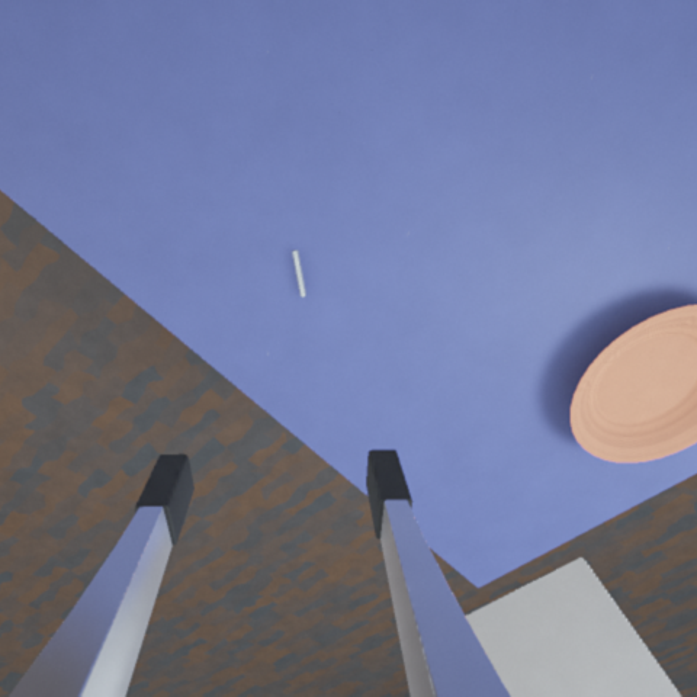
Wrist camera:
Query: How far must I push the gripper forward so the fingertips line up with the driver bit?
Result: 23.7 centimetres
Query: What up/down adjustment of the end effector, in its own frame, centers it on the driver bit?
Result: Up by 0.7 centimetres
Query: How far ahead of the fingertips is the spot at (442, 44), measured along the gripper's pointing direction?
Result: 24.4 centimetres
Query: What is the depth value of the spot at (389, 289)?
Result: 36.8 centimetres
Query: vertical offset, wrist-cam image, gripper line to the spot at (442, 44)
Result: Up by 17.3 centimetres
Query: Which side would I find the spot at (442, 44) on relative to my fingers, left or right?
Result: Right
